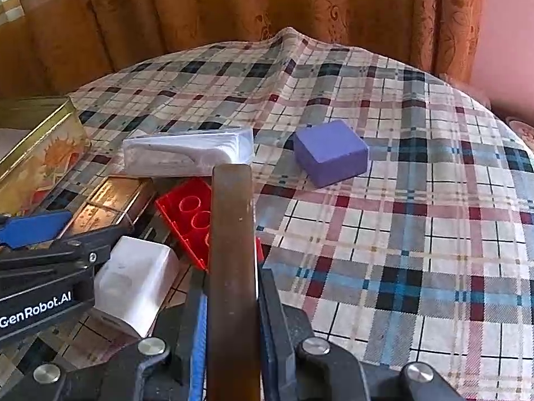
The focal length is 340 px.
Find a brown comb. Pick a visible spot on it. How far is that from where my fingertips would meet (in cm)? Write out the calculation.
Where the fingertips would meet: at (231, 286), depth ≈ 12.9 cm
Brown comb: at (232, 322), depth ≈ 10.0 cm
Forward = object depth - fingertip depth = 10.0 - 12.9 = -2.9 cm
Right of the fingertips ≈ 0.0 cm
Down from the fingertips ≈ 0.4 cm
Distance = sqrt(forward^2 + right^2 + down^2) = sqrt((-2.9)^2 + 0.0^2 + 0.4^2) = 2.9 cm
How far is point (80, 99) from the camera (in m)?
0.388
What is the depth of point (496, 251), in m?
0.137
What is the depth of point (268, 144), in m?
0.252
